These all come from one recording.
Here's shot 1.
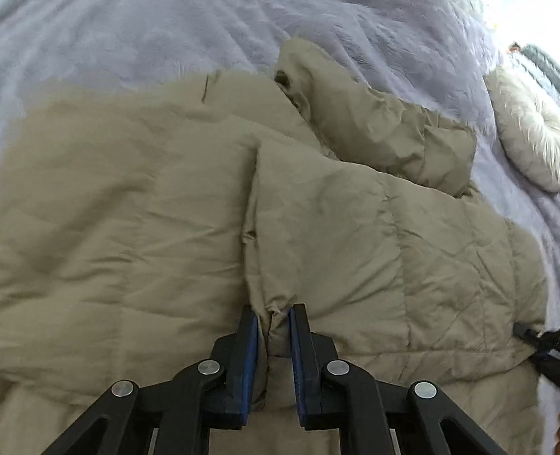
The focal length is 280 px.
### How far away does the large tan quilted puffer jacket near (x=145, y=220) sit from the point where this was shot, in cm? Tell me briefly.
11.8cm.

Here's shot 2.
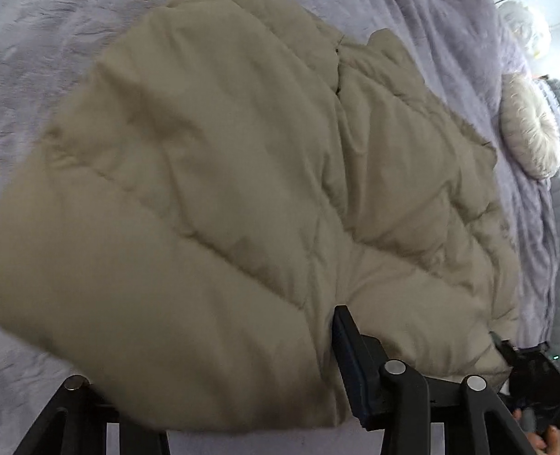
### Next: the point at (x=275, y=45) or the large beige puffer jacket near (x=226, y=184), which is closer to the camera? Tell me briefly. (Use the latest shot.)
The large beige puffer jacket near (x=226, y=184).

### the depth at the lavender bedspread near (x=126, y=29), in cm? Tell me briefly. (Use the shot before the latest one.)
22.7cm, roughly.

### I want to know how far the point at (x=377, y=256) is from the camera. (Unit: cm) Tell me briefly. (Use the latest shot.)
It's about 15.3cm away.

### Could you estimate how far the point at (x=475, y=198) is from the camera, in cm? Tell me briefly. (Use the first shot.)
Around 25.8cm.

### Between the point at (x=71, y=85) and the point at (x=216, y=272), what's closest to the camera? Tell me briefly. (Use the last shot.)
The nearer one is the point at (x=216, y=272).

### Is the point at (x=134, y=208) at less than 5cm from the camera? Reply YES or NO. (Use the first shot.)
NO

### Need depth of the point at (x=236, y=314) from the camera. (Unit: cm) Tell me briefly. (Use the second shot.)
About 8.1cm from the camera.

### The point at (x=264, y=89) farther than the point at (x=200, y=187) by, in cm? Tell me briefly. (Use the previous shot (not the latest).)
The gap is 6.1cm.

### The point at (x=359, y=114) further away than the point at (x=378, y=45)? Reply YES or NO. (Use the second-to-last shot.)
NO

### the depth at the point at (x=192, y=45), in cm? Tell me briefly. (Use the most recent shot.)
Approximately 8.7cm.

